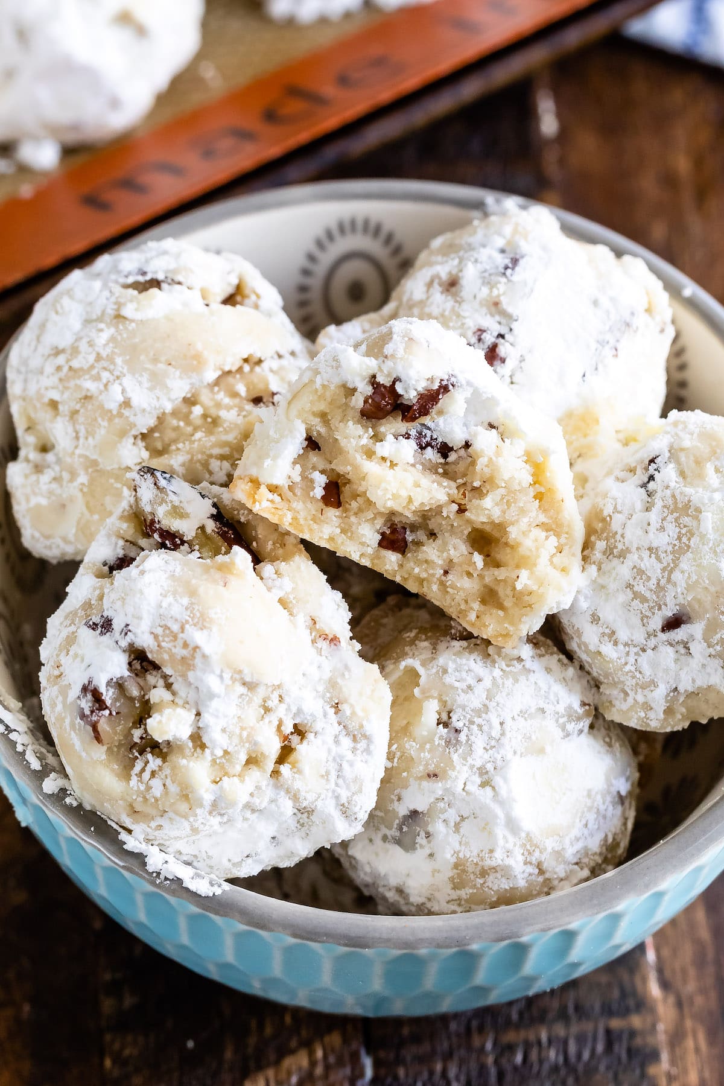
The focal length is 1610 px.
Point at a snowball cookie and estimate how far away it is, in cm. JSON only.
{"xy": [213, 685], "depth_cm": 16.0}
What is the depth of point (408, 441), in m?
0.17
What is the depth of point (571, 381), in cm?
18.8
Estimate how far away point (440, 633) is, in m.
0.18
